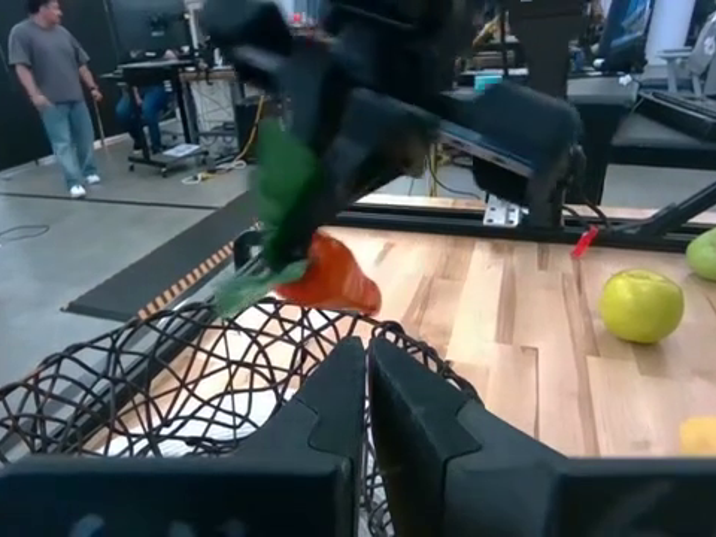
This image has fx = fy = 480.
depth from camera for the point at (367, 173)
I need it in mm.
It's about 218 millimetres away.
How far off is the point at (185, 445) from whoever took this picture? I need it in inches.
15.7 inches, roughly.
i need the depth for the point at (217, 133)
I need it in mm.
The camera is 5350 millimetres from the point at (217, 133).
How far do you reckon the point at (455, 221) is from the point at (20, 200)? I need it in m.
That's roughly 4.702 metres.
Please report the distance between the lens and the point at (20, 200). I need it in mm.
Around 4167 millimetres.
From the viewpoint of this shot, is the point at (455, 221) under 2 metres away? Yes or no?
Yes.
